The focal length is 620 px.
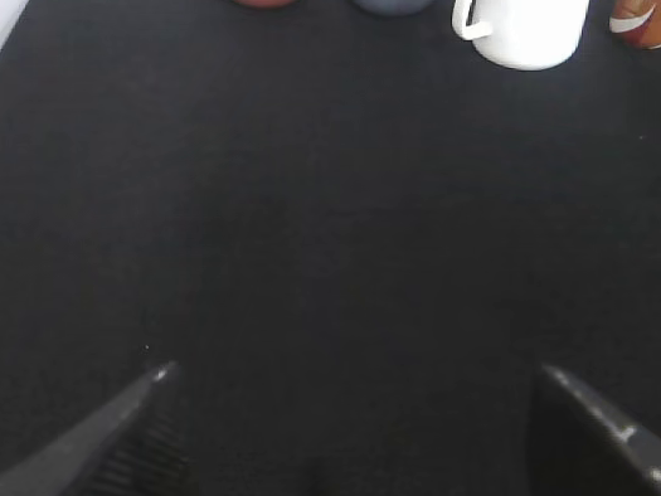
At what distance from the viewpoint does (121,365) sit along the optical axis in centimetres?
32.8

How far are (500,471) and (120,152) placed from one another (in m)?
0.326

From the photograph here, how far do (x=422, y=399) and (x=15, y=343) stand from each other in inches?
8.60

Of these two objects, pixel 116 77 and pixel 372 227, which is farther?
pixel 116 77

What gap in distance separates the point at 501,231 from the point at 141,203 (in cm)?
23.3

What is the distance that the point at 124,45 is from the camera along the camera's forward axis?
1.772 ft

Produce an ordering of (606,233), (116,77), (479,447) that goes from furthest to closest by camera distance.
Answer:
(116,77), (606,233), (479,447)

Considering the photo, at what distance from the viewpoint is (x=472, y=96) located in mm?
484

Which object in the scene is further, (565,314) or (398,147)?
(398,147)

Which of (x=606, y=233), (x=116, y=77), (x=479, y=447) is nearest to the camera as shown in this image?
(x=479, y=447)

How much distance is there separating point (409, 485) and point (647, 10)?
440 mm

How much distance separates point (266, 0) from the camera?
1.873 ft

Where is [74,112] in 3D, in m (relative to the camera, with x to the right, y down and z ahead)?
(-0.195, -0.103, 0.478)

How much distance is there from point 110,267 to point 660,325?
1.030 feet

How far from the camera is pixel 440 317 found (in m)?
0.342

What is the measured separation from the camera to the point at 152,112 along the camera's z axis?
1.560 ft

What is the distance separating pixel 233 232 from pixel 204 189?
1.83 inches

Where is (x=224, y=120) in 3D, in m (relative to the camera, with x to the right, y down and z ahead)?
(-0.080, -0.096, 0.468)

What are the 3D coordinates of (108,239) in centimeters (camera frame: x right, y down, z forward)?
(-13.7, -0.5, 38.8)

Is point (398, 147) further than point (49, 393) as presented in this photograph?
Yes

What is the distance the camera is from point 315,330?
339 millimetres

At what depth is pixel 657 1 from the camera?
0.502 meters

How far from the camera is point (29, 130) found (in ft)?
1.525
